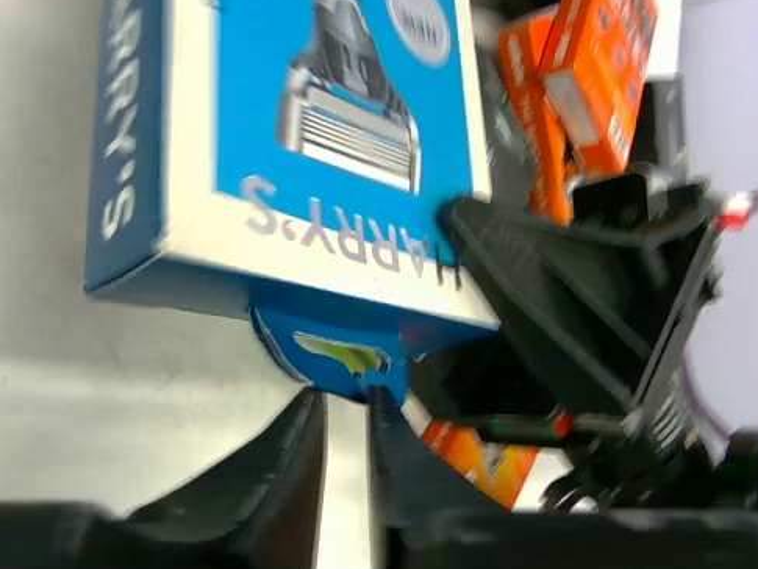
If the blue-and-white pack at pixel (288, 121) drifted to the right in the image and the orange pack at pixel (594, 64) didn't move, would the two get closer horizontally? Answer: Yes
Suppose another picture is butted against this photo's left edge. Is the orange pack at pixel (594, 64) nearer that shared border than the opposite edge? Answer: No
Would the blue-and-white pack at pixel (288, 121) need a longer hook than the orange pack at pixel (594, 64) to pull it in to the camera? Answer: No
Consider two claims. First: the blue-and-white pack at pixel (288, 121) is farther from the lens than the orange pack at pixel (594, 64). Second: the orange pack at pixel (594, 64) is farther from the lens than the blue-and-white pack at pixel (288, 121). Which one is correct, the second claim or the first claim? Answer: The second claim
